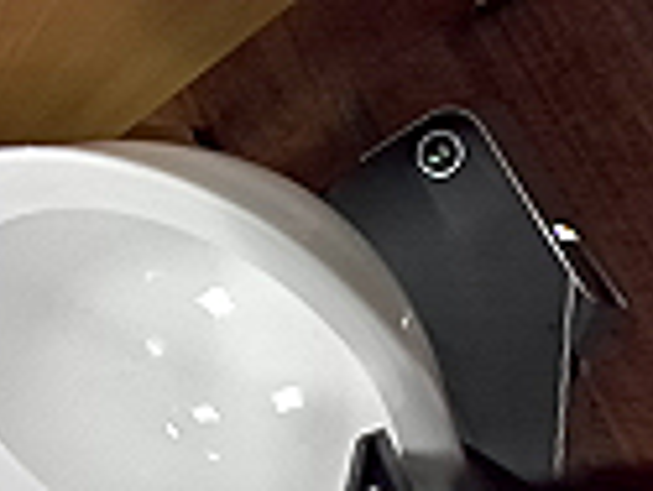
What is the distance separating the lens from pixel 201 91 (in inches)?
41.89

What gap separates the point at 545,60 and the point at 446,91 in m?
0.158

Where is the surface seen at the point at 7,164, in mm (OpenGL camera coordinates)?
(-94, 24, -142)

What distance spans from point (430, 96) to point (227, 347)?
739 mm

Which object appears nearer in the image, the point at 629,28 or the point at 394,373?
the point at 394,373

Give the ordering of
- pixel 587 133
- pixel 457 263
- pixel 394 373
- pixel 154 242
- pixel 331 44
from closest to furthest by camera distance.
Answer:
pixel 394 373 < pixel 154 242 < pixel 457 263 < pixel 587 133 < pixel 331 44

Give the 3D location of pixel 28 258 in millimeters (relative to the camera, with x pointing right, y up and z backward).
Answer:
(-101, -4, -163)

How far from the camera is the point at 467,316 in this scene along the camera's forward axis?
1.774 feet

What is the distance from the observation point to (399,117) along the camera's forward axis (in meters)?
0.851

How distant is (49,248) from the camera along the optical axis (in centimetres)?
16.3

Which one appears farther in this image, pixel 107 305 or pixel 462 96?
pixel 462 96

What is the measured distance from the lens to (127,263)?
16.7 centimetres

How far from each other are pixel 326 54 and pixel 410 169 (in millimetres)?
447

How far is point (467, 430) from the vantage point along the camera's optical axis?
54.4 cm

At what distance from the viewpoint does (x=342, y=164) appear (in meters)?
0.921

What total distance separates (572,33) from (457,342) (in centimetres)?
50.2

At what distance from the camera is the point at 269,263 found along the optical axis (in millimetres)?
127

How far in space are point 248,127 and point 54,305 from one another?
892 mm

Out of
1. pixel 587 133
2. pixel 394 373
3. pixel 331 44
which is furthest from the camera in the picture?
pixel 331 44

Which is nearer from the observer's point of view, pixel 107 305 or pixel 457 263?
pixel 107 305

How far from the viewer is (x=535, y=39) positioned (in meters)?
0.720

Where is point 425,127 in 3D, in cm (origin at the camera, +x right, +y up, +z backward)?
(11.7, 13.9, -55.5)

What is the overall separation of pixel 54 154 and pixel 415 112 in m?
0.766
